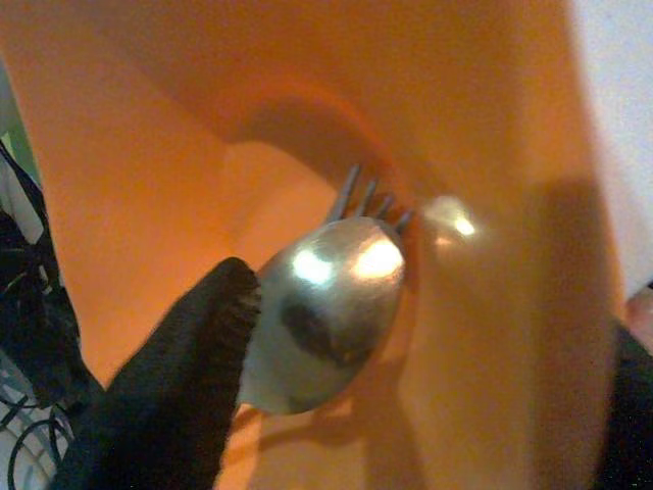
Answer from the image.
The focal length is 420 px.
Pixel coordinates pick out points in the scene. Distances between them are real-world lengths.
Input: What distance is there between the spot at pixel (222,424) and the spot at pixel (249,272)?
Output: 3.3cm.
Input: depth from camera for the spot at pixel (249,272)
Output: 9.3cm.
Input: How far are the spot at pixel (523,66) and the spot at pixel (186,384) from each other?
Output: 8.5cm.
Input: What's the straight distance from the spot at pixel (509,33) over to the spot at pixel (280,327)?
Output: 8.1cm.
